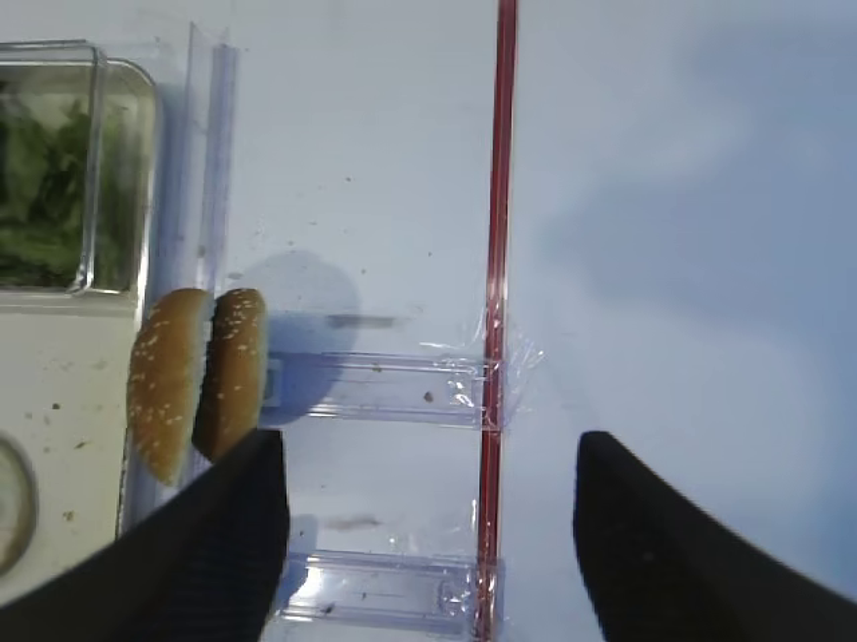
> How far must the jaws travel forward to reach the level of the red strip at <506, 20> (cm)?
roughly 31 cm
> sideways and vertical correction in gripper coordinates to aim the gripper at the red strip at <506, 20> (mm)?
right by 45 mm, up by 85 mm
